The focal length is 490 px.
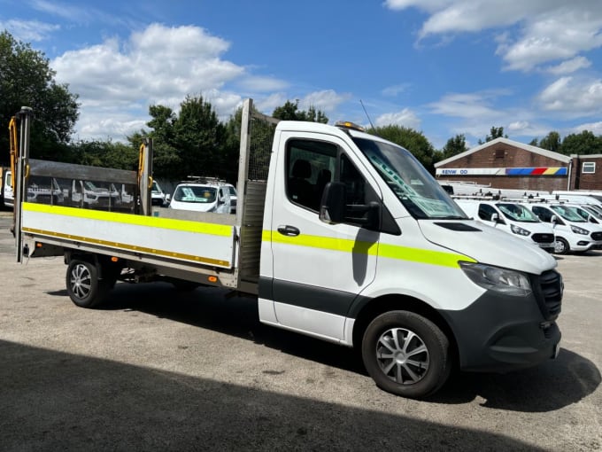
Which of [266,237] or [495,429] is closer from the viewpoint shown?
[495,429]

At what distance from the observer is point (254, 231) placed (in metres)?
5.27

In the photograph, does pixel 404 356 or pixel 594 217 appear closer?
pixel 404 356

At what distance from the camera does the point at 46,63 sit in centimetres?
4275

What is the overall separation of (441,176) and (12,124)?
4670 cm

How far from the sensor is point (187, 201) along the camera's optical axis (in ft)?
53.0

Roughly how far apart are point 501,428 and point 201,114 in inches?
1384

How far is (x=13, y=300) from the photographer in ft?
23.5

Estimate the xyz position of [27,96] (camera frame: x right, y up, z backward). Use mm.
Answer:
(-23357, 11092, -41562)

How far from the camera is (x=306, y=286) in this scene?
15.4 feet

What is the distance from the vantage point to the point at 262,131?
17.7 ft

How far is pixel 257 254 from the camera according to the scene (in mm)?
5309

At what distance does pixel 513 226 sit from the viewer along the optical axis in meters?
16.1

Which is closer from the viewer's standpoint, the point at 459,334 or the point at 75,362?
the point at 459,334

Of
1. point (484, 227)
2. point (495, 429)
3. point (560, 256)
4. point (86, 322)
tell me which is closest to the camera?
point (495, 429)

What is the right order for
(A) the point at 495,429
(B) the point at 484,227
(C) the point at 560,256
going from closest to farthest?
(A) the point at 495,429 → (B) the point at 484,227 → (C) the point at 560,256

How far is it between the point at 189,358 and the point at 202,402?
1.12 m

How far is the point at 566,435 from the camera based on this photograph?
3.75m

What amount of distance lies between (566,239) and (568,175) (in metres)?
28.6

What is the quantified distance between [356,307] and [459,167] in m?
47.2

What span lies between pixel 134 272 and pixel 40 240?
5.04 feet

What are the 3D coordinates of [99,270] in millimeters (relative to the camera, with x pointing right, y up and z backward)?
(-2771, -615, -6688)

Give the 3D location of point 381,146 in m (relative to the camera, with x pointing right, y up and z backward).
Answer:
(0.81, 0.80, -4.89)
